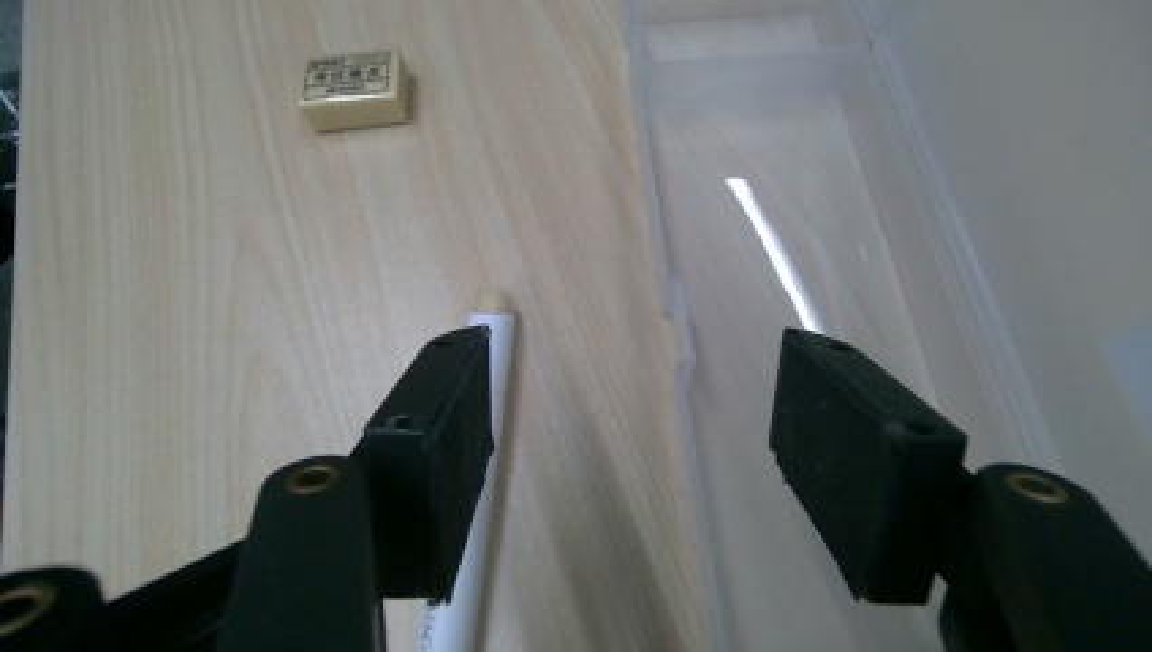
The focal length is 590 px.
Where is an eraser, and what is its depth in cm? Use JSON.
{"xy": [354, 99], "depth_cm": 18.6}
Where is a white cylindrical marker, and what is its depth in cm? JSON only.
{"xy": [449, 618], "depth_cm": 12.7}
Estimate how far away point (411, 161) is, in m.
0.191
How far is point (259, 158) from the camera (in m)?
0.194
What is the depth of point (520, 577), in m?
0.139
